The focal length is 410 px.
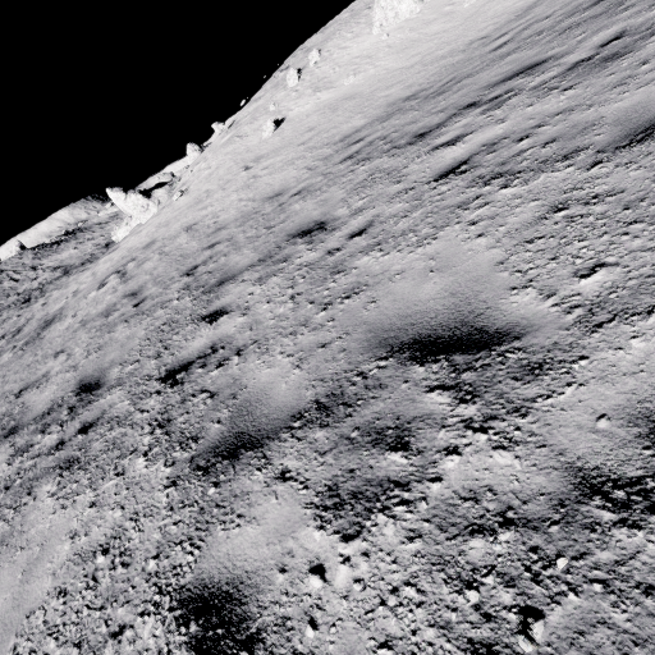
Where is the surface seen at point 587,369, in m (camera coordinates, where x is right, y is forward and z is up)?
(1.24, 1.89, -0.19)

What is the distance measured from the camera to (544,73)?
544 centimetres

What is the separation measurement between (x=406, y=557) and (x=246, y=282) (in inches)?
193

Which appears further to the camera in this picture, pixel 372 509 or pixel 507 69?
pixel 507 69

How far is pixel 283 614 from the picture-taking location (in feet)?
6.34

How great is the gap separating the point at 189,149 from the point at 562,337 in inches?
2201

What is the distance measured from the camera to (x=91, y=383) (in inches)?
256

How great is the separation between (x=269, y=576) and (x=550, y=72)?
6681mm

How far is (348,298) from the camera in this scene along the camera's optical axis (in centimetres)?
396

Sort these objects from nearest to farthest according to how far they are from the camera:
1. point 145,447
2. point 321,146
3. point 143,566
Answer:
point 143,566 → point 145,447 → point 321,146

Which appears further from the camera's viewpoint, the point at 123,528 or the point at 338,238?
the point at 338,238

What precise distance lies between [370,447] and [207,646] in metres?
1.19

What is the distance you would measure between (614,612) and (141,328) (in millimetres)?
7366

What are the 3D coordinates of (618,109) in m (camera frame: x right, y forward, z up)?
(2.67, 3.51, 2.00)

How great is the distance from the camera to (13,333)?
19025 millimetres

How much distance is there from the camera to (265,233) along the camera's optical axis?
769 cm

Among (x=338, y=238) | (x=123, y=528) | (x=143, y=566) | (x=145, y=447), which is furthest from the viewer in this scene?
(x=338, y=238)

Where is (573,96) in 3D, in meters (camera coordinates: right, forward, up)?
(2.79, 4.34, 2.62)

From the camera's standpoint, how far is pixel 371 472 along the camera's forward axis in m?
2.23

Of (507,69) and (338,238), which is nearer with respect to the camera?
(338,238)

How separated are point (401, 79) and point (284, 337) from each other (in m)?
10.5

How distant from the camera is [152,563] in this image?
8.89 ft

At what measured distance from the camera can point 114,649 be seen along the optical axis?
2380 millimetres
